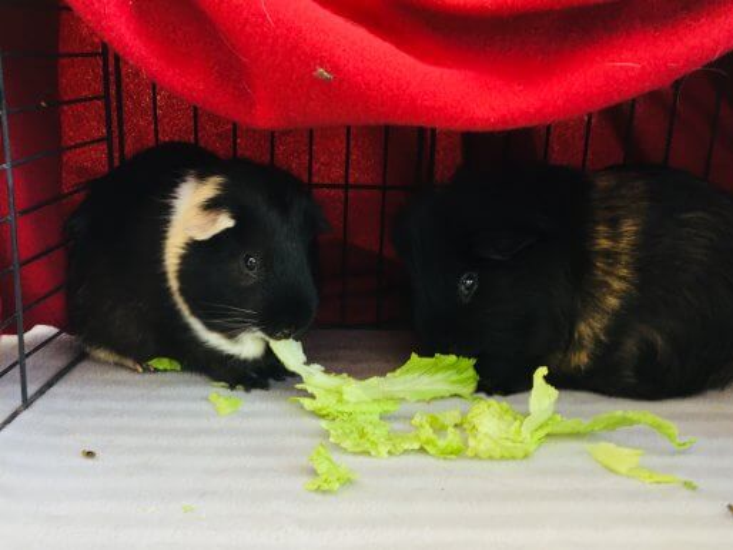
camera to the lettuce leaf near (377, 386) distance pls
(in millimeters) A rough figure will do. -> 718 mm, roughly.
